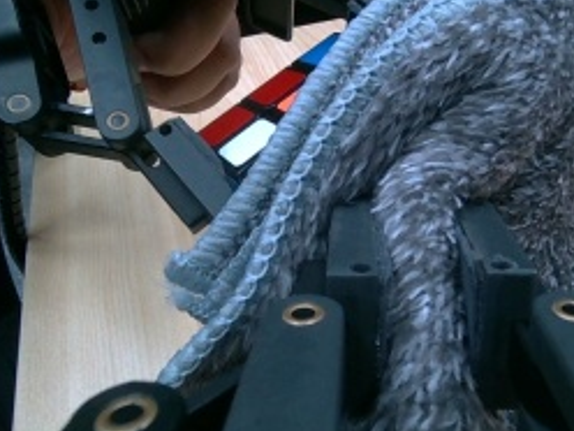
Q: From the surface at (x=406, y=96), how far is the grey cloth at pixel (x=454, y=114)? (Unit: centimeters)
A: Just about 1.1 centimeters.
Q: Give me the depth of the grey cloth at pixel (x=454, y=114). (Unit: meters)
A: About 0.092 meters.
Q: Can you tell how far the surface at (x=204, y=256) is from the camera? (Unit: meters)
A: The camera is 0.093 meters from the surface at (x=204, y=256).
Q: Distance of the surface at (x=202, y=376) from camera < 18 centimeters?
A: Yes
